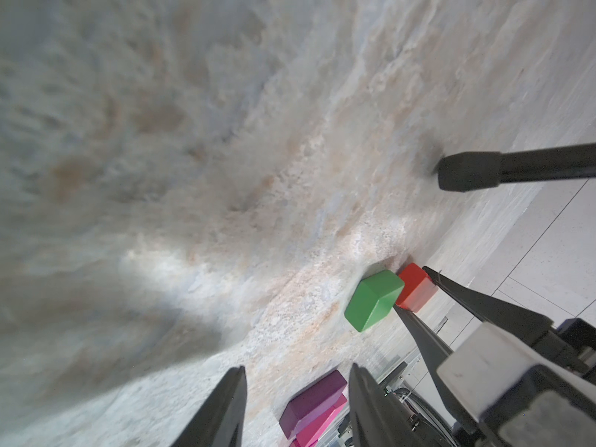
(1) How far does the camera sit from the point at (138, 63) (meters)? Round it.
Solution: around 0.04m
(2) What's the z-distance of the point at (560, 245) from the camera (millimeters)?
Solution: around 498mm
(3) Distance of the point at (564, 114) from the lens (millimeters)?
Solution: around 260mm
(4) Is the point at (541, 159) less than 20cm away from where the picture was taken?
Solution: yes
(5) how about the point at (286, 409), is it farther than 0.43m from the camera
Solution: no
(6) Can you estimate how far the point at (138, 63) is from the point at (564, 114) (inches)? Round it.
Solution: around 15in
